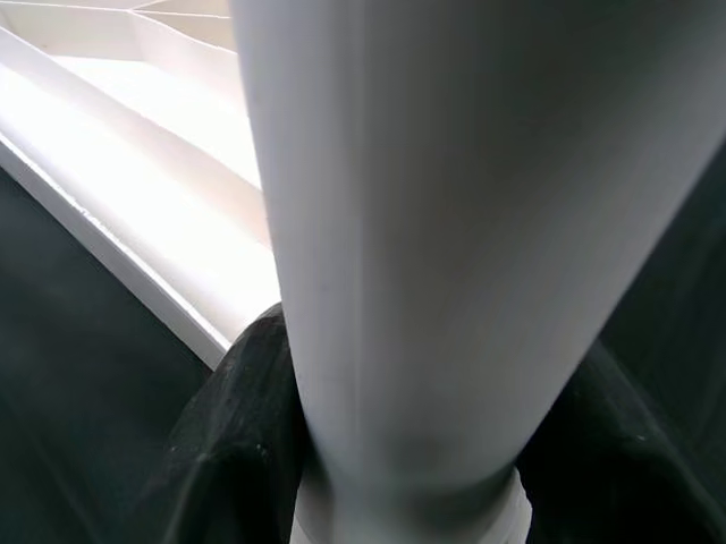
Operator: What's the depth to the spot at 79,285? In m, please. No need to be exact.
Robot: approx. 0.16 metres
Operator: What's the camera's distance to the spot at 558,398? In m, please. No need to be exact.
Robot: approx. 0.06 metres
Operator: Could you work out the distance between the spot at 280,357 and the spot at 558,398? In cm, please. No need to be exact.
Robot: approx. 4 centimetres
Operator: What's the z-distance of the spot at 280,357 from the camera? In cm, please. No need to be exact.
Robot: approx. 7 centimetres
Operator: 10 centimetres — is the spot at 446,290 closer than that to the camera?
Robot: yes
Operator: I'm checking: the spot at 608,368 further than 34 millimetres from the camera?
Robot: yes
